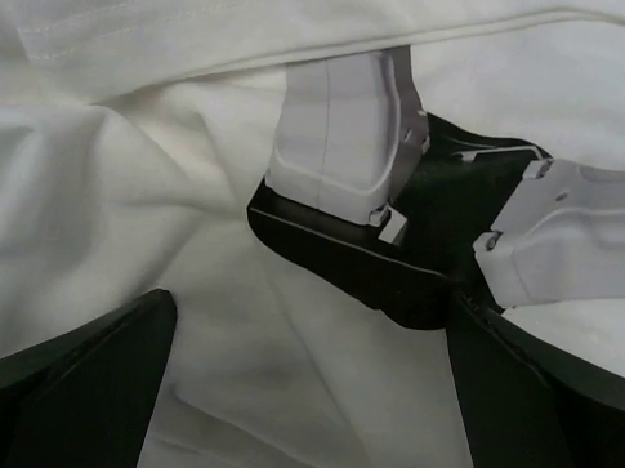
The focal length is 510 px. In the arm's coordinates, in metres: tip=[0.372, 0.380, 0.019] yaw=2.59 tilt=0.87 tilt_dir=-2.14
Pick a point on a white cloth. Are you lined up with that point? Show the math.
White cloth: at (308, 431)
Spot straight below the gripper: (308, 305)
Gap right in the image ~ 0.001 m
Gap up in the image ~ -0.037 m
Image right, in the arm's axes = (cos(yaw), sin(yaw)) = (cos(2.59), sin(2.59)) = (-0.852, 0.524)
Image up, in the arm's axes = (-sin(yaw), cos(yaw)) = (-0.524, -0.852)
Move = gap right * image right + gap up * image up = 0.001 * (-0.852, 0.524) + (-0.037) * (-0.524, -0.852) = (0.019, 0.032) m
New position = tip + move = (0.372, 0.380) + (0.019, 0.032) = (0.391, 0.412) m
Length of the move = sqrt(0.019**2 + 0.032**2) = 0.037 m
Lined up (within 0.02 m)? 0.037 >= 0.02, so no
